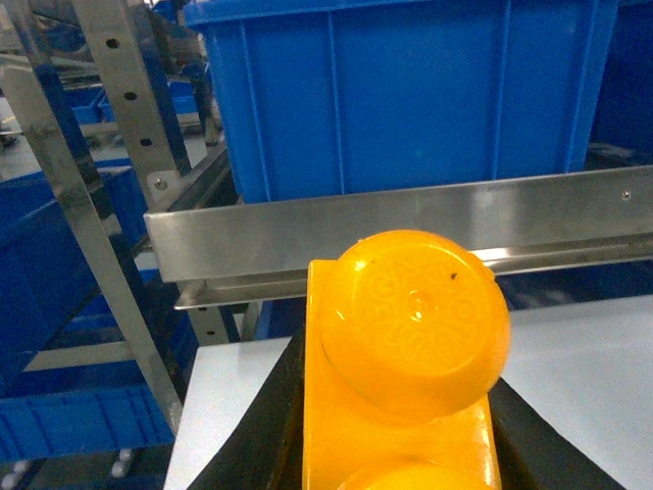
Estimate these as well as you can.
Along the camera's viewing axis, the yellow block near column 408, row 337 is 2.4 inches out.
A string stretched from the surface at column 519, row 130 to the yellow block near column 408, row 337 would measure 13.8 inches.
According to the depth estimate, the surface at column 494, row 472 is 2.6 inches from the camera.
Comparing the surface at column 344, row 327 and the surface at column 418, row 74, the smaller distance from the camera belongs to the surface at column 344, row 327.
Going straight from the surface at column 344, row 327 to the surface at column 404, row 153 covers 12.5 inches.
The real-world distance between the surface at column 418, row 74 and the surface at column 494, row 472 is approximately 12.6 inches.
